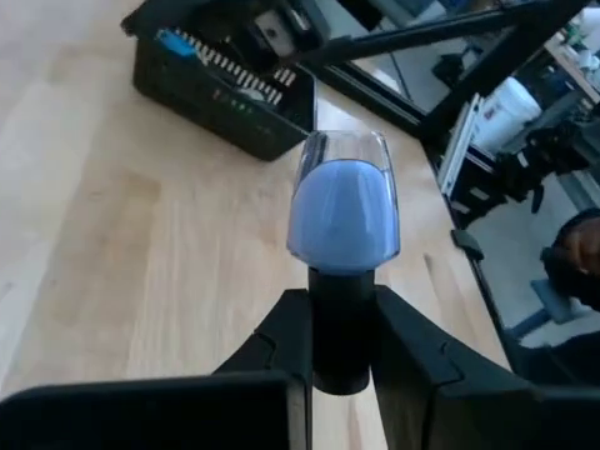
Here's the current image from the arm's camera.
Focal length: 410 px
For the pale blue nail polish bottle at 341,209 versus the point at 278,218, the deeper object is the point at 278,218.
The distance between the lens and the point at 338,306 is 9.1 centimetres.
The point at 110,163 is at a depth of 26.5 centimetres.
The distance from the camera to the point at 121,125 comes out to 28.9 centimetres.
